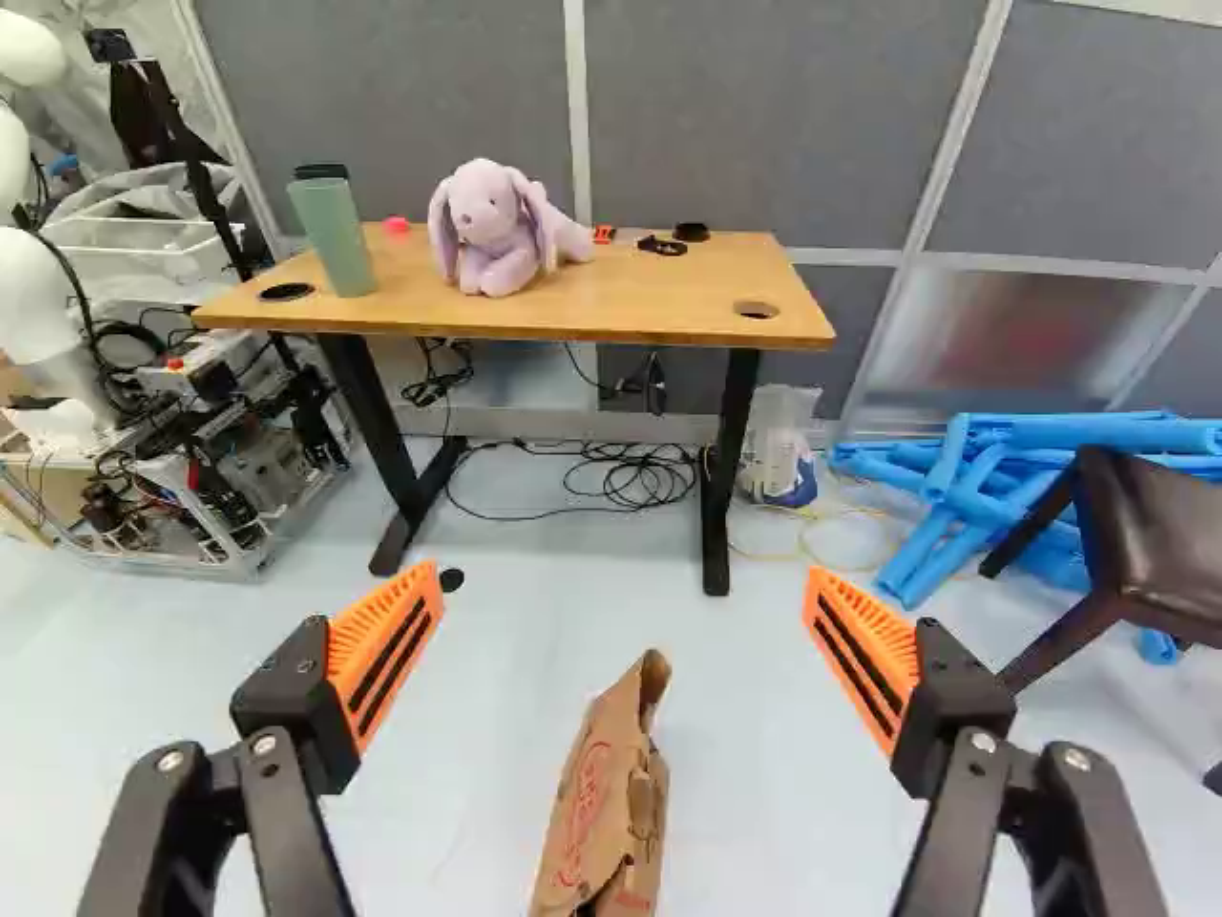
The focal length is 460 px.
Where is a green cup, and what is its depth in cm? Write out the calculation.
Location: (337, 234)
Edges: (308, 236), (358, 223)
Size in the image = √((358 − 308)² + (236 − 223)²) = 52 px
Actual size ≈ 7.8 cm
Distance from the camera = focal length × actual size ÷ size in the image = 460 × 7.8 ÷ 52 = 69.0 cm
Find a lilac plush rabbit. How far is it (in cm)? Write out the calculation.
Location: (493, 230)
Edges: (434, 252), (549, 201)
Size in the image = √((549 − 434)² + (252 − 201)²) = 126 px
Actual size ≈ 21.3 cm
Distance from the camera = focal length × actual size ÷ size in the image = 460 × 21.3 ÷ 126 = 77.8 cm
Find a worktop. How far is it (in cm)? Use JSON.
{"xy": [631, 318], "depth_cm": 74.2}
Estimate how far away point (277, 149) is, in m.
1.121
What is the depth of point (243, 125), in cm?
107.6
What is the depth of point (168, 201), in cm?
120.8
